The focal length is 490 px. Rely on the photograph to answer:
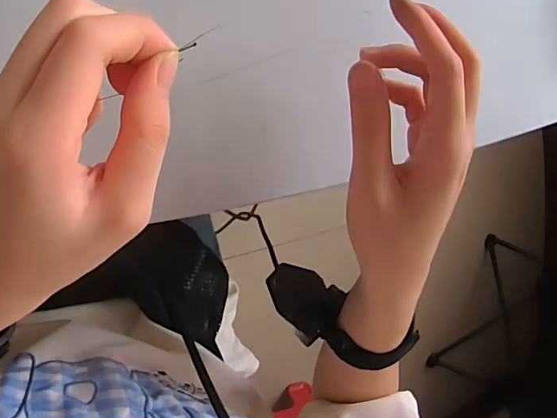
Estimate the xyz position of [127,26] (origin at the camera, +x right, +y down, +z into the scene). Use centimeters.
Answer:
(-4.3, -5.3, 13.0)

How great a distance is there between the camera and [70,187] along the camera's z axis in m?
0.135

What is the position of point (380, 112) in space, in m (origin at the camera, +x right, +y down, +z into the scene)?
(0.046, -0.039, 0.208)

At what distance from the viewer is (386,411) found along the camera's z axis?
331mm

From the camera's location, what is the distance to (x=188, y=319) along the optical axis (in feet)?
1.353

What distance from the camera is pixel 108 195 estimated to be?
0.149 meters

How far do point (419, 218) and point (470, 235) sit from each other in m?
1.439

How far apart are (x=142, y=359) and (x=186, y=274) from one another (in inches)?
3.90

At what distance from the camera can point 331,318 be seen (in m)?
0.319

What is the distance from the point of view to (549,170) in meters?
1.722

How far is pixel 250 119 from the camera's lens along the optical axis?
272 mm

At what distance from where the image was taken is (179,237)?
447mm

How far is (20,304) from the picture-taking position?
0.579 feet

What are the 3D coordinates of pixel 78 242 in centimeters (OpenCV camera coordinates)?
(-6.3, 1.2, 14.9)
